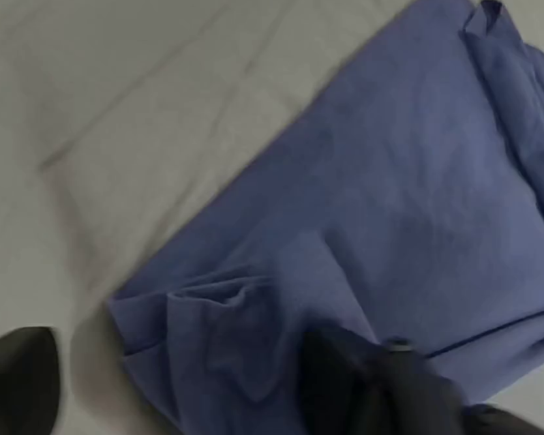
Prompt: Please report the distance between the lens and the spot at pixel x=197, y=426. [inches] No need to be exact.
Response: 5 in.

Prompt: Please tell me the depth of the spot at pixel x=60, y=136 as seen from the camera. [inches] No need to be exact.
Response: 5 in.

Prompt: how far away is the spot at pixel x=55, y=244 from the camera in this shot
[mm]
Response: 117 mm.

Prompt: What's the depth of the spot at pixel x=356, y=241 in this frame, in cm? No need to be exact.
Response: 16 cm.

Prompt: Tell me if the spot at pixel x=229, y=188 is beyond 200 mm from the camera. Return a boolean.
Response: False

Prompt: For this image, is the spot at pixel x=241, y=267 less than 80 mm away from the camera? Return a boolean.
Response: False

